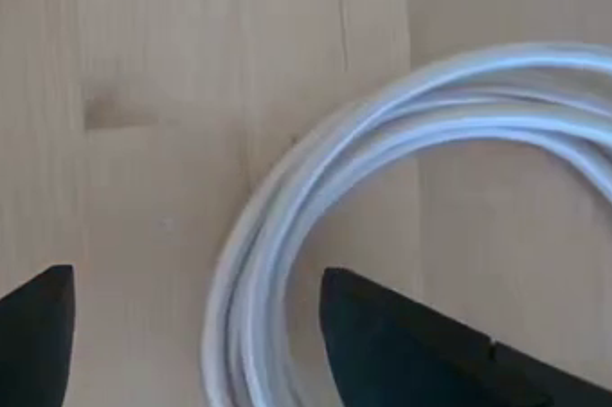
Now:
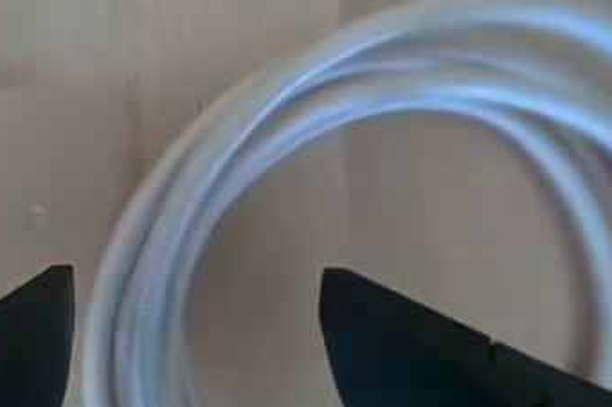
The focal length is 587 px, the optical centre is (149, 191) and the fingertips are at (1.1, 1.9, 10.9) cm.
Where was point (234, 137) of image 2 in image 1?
[321, 162]
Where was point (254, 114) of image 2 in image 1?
[336, 144]
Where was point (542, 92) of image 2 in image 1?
[590, 122]
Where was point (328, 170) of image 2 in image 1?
[406, 189]
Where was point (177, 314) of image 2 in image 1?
[278, 305]
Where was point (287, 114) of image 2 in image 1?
[364, 143]
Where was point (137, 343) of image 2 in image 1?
[249, 328]
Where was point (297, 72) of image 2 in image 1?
[371, 110]
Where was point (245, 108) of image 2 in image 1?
[330, 140]
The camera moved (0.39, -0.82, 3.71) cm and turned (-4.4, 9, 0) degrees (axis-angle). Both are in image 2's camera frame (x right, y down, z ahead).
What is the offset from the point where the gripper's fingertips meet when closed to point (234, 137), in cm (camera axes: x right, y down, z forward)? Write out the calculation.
Same point in image 1: (321, 162)
Lens distortion: small
Without the rotation = (321, 162) rotated by (4.4, -9, 0) degrees = (225, 118)
Disparity in y = 118 - 137 = -19 px
Pixels from centre = 118 - 191 = -73 px
Depth = (focal length * move down - pixels from centre * move ahead) / disparity = (587 * (-0.82) - (-73) * 3.71) / (-19) = (-481.34 - (-270.83)) / (-19) = -210.51 / (-19) = 11.1 cm
Right of the camera = (x - centre x) * depth / focal length = (234 - 149) * 11.1 / 587 = 1.6 cm
Down from the camera = (y - centre y) * depth / focal length = (137 - 191) * 11.1 / 587 = -1.0 cm
From the fingertips = (right, down, depth) - fingertips = (1.6, -1.0, 11.1) - (1.1, 1.9, 10.9) = (0.5, -2.9, 0.2) cm
Would the fingertips close on that exact spot? no
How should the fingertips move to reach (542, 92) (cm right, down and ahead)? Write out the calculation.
Same point in image 1: (590, 122)
Lens distortion: small
Without the rotation = (590, 122) rotated by (4.4, -9, 0) degrees = (464, 85)
Disparity in x = 464 - 542 = -78 px
Pixels from centre = 464 - 149 = 315 px
Depth = (focal length * move right - pixels from centre * move ahead) / disparity = (587 * 0.39 - 315 * 3.71) / (-78) = (228.93 - 1168.65) / (-78) = -939.72 / (-78) = 12.0 cm
Right of the camera = (x - centre x) * depth / focal length = (542 - 149) * 12.0 / 587 = 8.0 cm
Down from the camera = (y - centre y) * depth / focal length = (92 - 191) * 12.0 / 587 = -2.0 cm
From the fingertips = (right, down, depth) - fingertips = (8.0, -2.0, 12.0) - (1.1, 1.9, 10.9) = (6.9, -3.9, 1.1) cm
Would the fingertips close on that exact spot? no
